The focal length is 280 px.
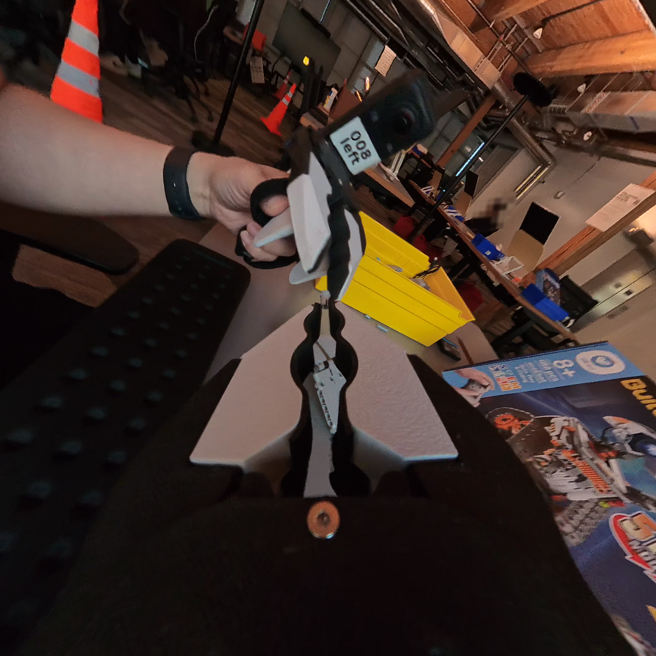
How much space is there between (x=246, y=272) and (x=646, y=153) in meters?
7.325

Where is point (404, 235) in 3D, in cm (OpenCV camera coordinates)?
(126.4, -152.9, 453.5)

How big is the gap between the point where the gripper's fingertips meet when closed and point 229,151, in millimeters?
3024

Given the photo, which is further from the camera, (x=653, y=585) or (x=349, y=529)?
(x=653, y=585)

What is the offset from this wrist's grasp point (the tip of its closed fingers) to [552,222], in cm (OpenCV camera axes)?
(162.4, -74.7, 183.8)

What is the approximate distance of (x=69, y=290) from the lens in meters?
0.978

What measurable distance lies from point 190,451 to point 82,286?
1300mm

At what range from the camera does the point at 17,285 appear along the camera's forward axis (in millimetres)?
321

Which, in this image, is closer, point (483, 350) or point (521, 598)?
point (521, 598)

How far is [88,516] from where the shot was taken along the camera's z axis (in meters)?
0.141

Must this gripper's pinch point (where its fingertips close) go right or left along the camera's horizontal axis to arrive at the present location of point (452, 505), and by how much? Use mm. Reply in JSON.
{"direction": "right", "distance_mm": 27}

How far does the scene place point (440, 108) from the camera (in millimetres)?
1246

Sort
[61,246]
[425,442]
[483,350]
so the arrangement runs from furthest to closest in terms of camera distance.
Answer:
[483,350], [61,246], [425,442]

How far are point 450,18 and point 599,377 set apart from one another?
7208 millimetres

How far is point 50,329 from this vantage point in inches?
12.04

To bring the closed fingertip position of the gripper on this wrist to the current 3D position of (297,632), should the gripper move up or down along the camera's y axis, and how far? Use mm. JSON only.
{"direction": "down", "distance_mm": 56}

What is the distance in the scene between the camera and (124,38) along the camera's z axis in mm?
2400

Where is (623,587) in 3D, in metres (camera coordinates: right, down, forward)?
(0.233, 0.205, 0.217)

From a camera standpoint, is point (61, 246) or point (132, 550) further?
point (61, 246)

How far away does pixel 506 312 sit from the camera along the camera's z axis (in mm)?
3389

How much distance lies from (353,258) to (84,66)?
1.503m

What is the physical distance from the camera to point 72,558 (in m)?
0.129

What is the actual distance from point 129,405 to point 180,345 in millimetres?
62

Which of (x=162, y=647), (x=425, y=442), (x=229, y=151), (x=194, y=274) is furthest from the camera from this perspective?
(x=229, y=151)

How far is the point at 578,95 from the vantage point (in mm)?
4338

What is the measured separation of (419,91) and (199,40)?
352.9cm

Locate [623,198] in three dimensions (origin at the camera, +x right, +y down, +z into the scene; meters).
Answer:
(2.874, -1.262, 2.678)
